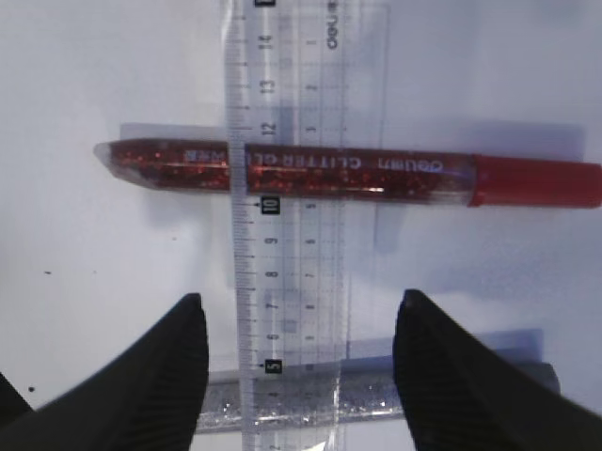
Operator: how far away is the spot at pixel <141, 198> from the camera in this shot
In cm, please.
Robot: 13.9 cm.
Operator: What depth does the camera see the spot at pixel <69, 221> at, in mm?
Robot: 143 mm.
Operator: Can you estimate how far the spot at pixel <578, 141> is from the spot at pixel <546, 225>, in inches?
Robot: 1.0 in.
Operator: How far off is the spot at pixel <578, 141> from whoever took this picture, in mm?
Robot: 126 mm.
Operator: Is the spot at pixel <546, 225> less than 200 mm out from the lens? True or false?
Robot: True.
